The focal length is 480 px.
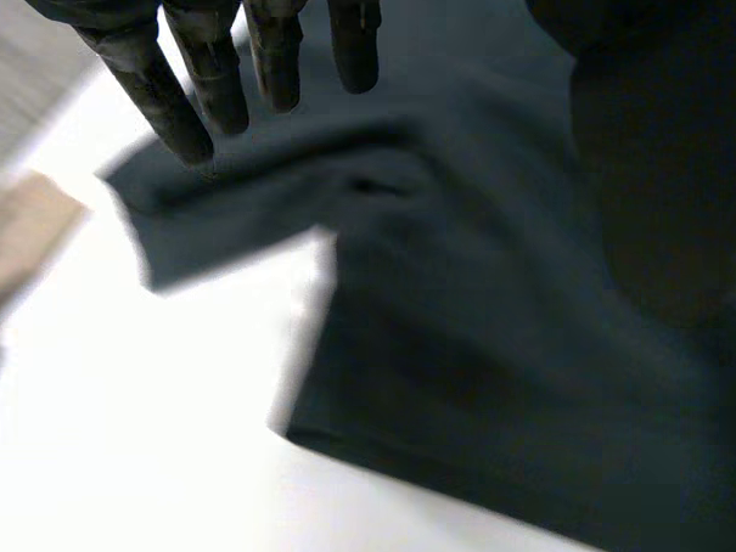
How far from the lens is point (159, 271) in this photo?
341mm

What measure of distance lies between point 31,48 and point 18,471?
1.854 feet

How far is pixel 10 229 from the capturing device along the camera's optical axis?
46.2cm

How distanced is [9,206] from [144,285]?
0.865ft

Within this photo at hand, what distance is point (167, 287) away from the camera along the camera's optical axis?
33.3 centimetres

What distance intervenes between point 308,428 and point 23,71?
2.143 ft

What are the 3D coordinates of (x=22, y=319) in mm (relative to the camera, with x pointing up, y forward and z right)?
(-36, 391, -285)

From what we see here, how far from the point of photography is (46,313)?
15.06 inches

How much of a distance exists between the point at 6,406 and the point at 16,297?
4.53 inches

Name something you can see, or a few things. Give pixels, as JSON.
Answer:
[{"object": "dark cloth", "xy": [489, 317]}]

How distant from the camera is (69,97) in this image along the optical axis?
0.662 m

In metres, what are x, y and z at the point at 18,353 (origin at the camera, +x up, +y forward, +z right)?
(-0.060, 0.369, -0.271)

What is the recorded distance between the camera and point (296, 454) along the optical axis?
246 millimetres

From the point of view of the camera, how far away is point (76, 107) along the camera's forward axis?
633mm

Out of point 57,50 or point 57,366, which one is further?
point 57,50

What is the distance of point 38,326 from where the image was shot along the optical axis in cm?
37.9
